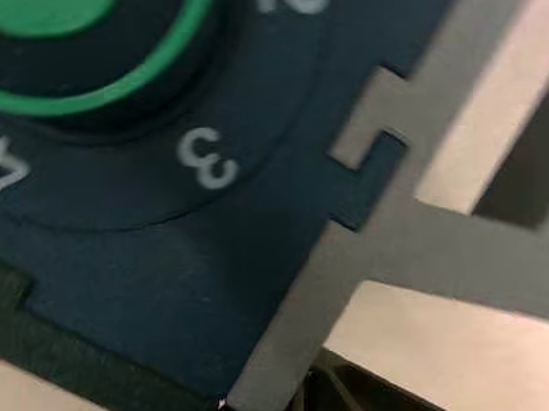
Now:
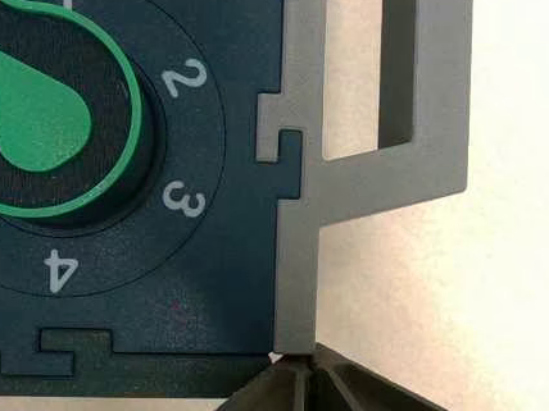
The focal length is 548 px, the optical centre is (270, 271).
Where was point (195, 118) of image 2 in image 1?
moved
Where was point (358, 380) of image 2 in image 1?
on the gripper
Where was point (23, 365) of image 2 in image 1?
moved
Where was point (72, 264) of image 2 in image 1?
moved
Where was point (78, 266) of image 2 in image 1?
moved
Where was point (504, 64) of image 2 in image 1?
out of view
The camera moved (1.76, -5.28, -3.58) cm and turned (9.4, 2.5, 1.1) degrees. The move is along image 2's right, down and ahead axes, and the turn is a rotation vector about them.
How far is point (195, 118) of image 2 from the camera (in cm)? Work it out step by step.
In image 1: it moved, so can't triangulate
Estimated depth ≈ 12.2 cm
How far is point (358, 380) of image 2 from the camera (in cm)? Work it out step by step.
In image 1: it moves with the camera, so can't triangulate
Estimated depth ≈ 11.1 cm
